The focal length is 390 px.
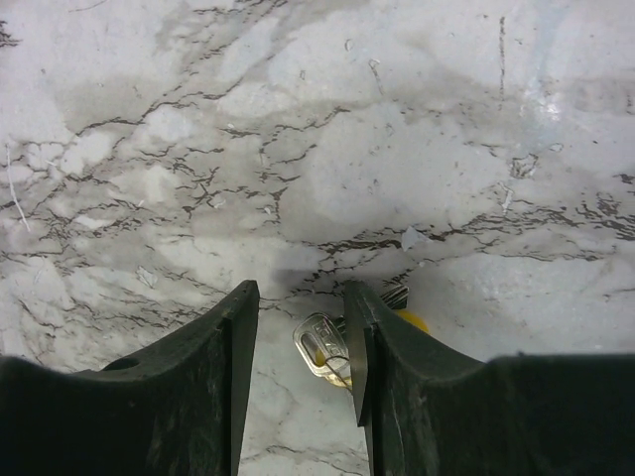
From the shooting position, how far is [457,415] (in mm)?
43

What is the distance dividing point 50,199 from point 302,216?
13.0 centimetres

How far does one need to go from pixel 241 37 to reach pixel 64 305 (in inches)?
6.48

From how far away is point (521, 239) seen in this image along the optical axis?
0.130 meters

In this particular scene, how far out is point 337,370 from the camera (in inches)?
6.48

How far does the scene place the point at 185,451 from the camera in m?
0.068

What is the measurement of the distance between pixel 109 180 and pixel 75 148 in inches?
0.86

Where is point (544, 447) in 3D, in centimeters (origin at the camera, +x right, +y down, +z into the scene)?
(1.7, 1.6, 3.0)

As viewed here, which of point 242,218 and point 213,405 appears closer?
point 213,405

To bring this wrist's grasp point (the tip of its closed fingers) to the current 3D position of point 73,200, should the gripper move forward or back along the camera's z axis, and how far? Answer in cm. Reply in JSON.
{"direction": "forward", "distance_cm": 3.4}

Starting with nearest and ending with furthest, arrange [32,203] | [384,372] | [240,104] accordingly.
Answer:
[384,372], [240,104], [32,203]

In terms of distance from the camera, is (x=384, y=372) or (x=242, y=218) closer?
(x=384, y=372)

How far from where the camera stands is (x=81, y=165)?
0.577 feet

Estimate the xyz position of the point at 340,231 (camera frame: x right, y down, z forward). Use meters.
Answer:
(0.008, -0.003, 0.148)

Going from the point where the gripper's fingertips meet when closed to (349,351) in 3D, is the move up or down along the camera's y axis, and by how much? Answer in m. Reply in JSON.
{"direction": "down", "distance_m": 0.021}

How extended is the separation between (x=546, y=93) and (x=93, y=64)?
0.170 m

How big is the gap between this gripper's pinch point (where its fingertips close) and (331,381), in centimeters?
4.8

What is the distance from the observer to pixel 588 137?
0.383ft

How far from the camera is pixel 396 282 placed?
14.7cm

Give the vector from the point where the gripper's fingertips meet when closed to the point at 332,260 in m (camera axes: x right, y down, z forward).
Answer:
(0.012, -0.010, 0.003)

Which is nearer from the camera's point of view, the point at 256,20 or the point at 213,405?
the point at 213,405

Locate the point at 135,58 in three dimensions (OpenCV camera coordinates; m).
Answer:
(-0.073, -0.072, 0.154)

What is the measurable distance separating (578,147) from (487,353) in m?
0.077

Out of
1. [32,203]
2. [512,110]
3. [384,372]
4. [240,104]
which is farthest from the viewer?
[32,203]

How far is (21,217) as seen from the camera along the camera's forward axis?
0.196 meters

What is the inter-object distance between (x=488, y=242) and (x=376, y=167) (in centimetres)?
4.6

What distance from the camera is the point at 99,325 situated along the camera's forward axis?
201mm
